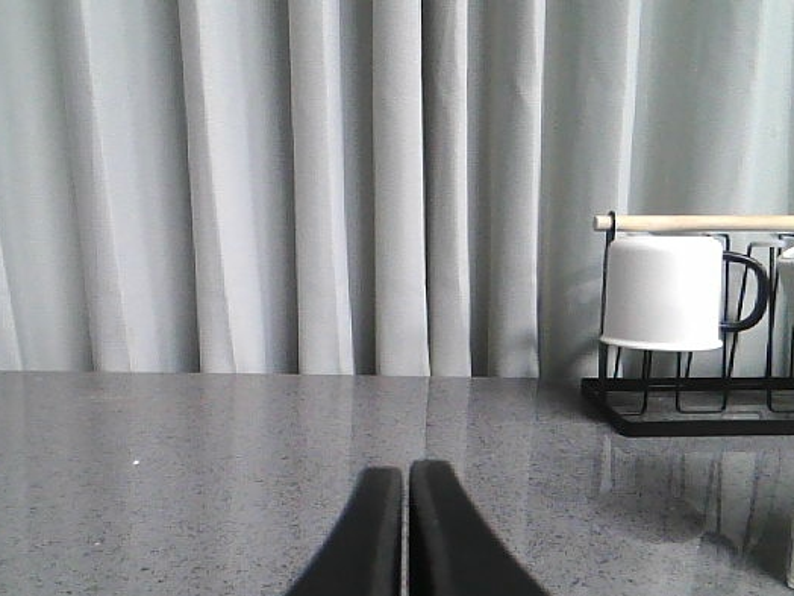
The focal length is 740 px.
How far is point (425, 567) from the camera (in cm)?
8.9
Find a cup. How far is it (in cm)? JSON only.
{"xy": [665, 279], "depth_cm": 57.9}
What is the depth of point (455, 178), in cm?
76.0
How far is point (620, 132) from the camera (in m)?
0.76
